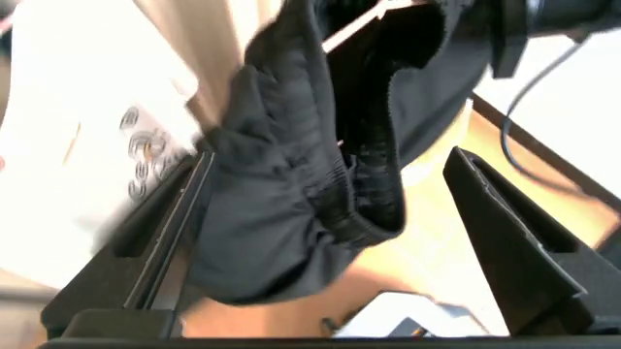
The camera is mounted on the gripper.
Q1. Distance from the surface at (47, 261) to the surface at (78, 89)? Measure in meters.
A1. ~0.23 m

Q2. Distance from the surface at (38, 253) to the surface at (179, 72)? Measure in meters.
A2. ~0.43 m

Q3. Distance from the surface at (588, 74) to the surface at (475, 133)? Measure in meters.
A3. ~0.47 m

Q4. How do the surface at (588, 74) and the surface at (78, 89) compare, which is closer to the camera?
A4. Closer: the surface at (78, 89)

